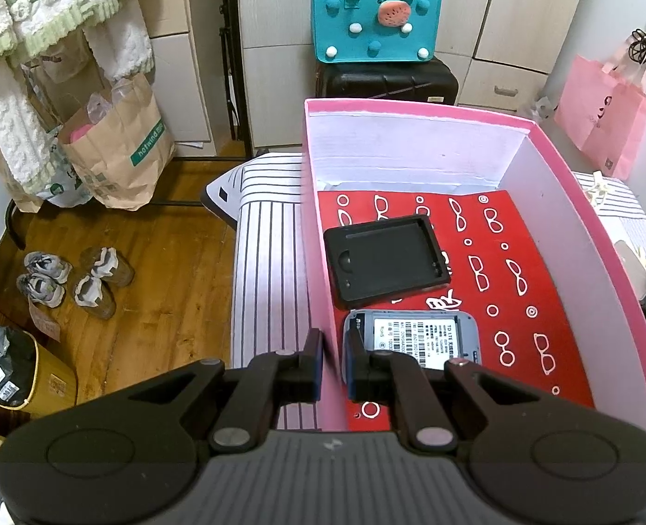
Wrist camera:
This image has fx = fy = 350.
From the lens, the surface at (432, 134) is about 26.1 cm away.
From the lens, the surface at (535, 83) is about 95.2 cm away.
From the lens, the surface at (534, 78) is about 93.5 cm away.
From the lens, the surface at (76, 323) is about 90.8 cm away.
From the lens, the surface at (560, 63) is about 86.1 cm away.
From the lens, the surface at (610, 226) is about 34.4 cm away.
